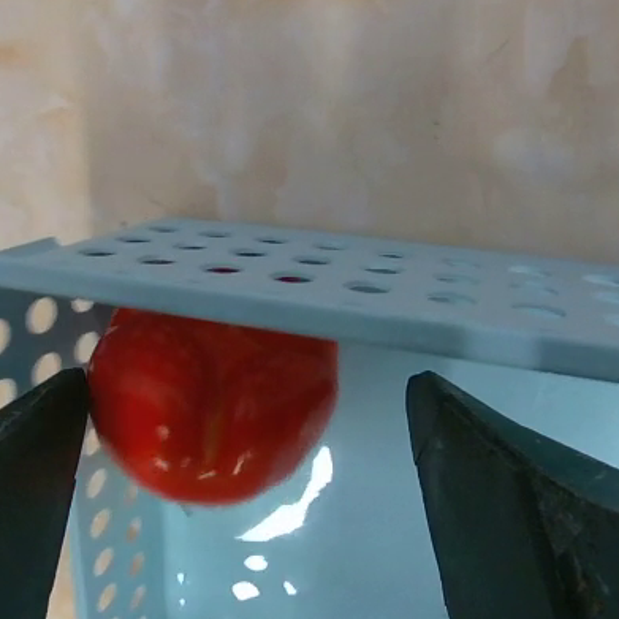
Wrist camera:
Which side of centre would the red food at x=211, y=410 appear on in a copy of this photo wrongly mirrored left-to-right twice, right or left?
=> left
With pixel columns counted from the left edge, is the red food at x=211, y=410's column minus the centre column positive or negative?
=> negative
